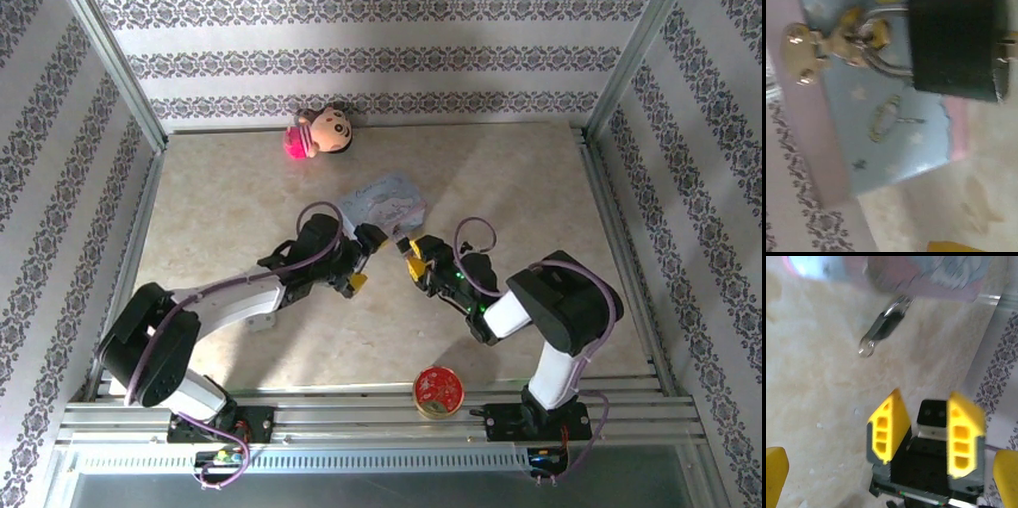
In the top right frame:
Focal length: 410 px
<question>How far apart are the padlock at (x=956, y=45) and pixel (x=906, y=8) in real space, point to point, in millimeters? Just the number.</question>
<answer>19</answer>
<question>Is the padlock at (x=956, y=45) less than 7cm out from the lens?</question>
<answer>no</answer>
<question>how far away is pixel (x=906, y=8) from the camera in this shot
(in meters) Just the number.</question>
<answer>0.125</answer>
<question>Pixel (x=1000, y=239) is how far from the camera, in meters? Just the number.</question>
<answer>0.204</answer>
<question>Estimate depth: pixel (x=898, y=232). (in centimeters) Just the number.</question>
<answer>46.2</answer>
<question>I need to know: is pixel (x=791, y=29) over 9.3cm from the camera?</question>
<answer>yes</answer>
